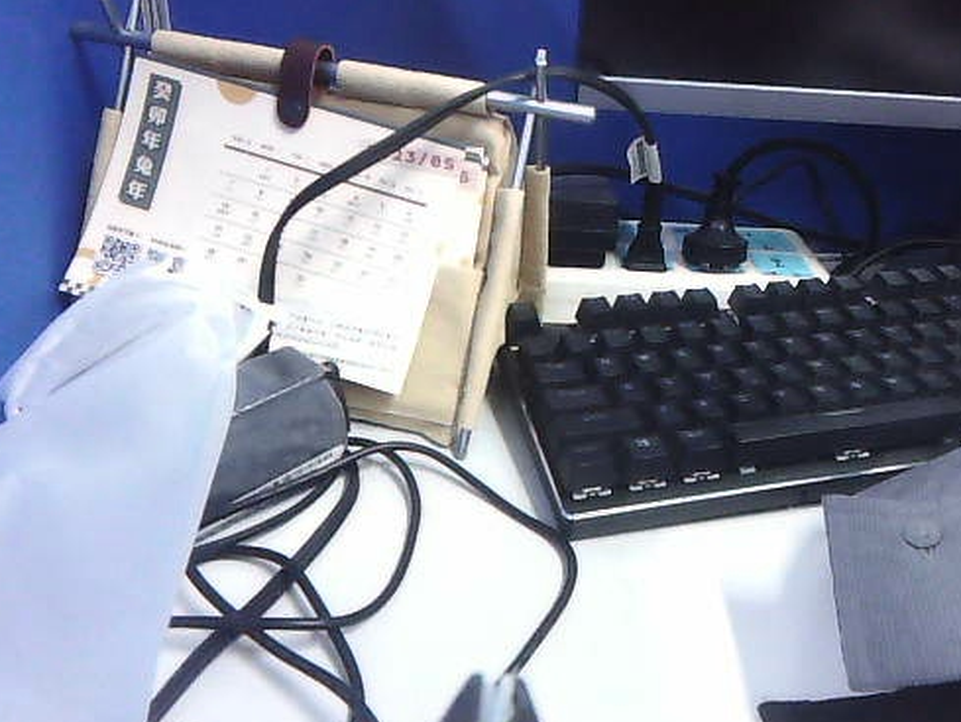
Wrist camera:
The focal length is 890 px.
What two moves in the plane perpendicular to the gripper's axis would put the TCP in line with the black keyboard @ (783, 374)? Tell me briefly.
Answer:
The gripper should go 9.9 centimetres right and 13.9 centimetres down.
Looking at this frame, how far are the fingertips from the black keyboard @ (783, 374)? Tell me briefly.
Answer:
Roughly 33.3 centimetres.
